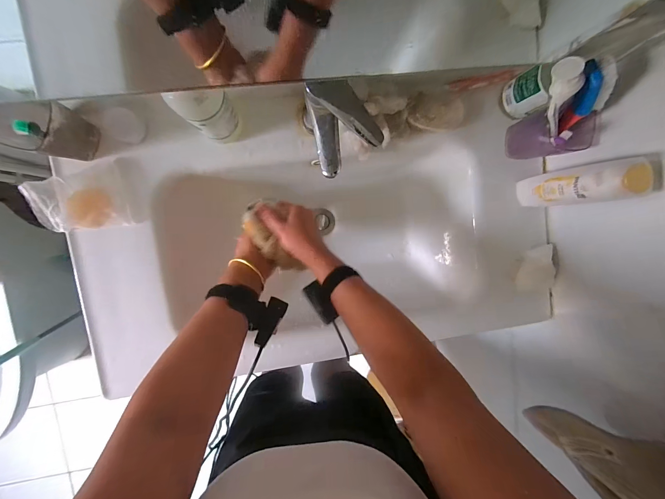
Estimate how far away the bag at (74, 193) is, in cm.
44.0
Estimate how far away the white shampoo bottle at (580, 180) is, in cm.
44.7
